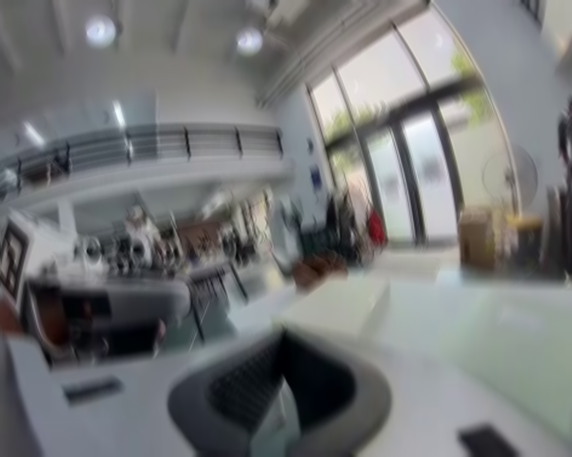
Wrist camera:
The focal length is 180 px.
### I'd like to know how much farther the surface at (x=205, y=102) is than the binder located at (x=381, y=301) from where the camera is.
3.46 metres

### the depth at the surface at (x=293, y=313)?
0.47 metres

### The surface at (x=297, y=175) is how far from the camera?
4.86 metres

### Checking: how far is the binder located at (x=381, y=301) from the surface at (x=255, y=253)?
5.98 metres

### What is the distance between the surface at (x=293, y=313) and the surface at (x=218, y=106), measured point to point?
5.34 metres

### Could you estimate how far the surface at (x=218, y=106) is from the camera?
4.13 metres

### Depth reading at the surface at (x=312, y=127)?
4.13 metres

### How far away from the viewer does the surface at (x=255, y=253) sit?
6.25 metres

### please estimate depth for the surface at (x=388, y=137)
3.10 metres

